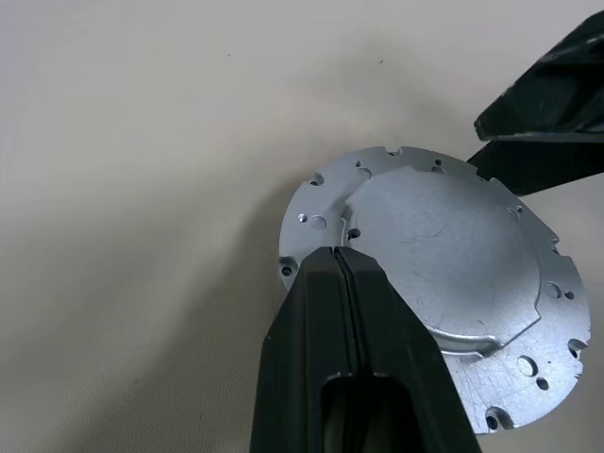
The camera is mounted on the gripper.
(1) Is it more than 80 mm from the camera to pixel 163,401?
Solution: Yes
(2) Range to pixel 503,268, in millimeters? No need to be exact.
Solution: 108 mm
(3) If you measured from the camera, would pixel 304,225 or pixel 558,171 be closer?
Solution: Pixel 304,225
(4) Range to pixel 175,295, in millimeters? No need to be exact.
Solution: 120 mm
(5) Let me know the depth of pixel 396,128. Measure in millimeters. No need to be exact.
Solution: 181 mm
